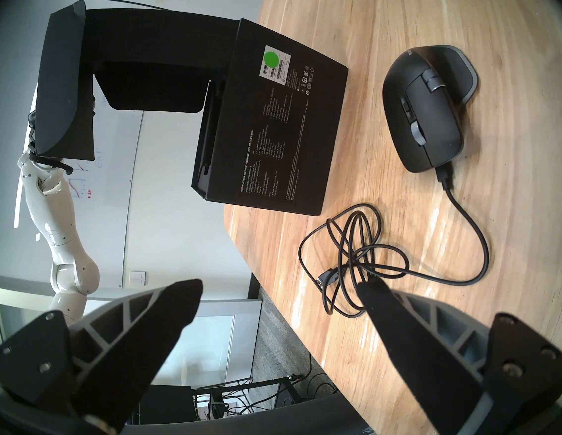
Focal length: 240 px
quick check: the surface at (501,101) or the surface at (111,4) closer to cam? the surface at (501,101)
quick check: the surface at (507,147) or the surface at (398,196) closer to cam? the surface at (507,147)
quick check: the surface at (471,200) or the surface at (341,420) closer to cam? the surface at (471,200)
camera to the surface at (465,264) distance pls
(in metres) 0.161 meters
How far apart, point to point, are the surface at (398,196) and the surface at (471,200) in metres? 0.068 meters
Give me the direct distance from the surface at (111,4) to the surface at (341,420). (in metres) 2.846 meters
